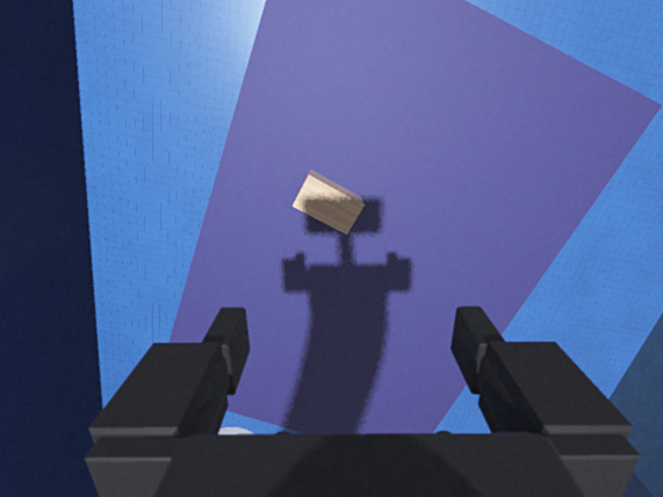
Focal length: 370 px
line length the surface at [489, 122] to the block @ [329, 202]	7 inches
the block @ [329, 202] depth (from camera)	15 inches
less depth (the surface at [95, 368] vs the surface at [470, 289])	The surface at [470, 289]
